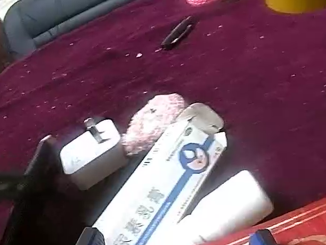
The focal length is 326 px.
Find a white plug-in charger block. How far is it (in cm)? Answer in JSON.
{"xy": [93, 155], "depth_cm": 23.4}
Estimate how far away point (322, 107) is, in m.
0.205
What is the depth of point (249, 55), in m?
0.291
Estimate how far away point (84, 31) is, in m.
0.612
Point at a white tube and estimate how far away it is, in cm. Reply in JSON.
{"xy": [228, 203], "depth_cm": 15.4}
